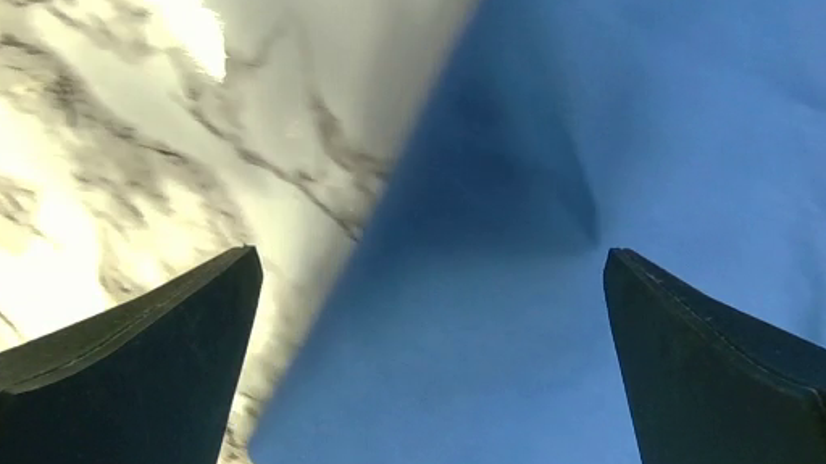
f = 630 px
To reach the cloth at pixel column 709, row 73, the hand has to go right.
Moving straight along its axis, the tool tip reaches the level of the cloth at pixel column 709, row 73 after 4.9 centimeters.
